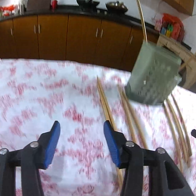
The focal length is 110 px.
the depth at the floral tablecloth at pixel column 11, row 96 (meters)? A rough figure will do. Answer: Close to 0.19 meters.
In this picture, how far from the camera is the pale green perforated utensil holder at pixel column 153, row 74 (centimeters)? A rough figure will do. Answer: Close to 22 centimeters.
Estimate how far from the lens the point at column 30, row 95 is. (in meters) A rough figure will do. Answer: Close to 0.21 meters.
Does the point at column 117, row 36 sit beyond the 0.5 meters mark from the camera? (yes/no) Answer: yes
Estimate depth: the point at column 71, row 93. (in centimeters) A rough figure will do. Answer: That's 24 centimeters.
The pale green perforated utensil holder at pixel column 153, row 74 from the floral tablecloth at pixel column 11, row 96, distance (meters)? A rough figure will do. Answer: They're about 0.32 meters apart.
